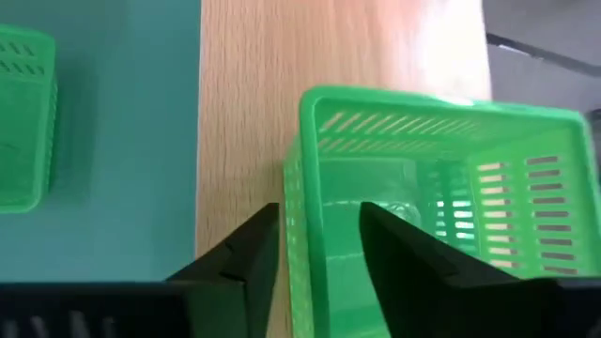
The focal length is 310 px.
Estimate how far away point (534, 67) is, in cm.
175.8
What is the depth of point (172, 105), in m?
0.268
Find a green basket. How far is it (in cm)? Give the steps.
Location: (28, 83)
Edges: (28, 30), (28, 210)
Span in pixels = 210 − 30 = 180 px
Physical span ≈ 12.0 cm
Distance = focal length × physical span ÷ span in pixels = 310 × 12.0 ÷ 180 = 20.7 cm
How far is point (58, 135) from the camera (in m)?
0.232
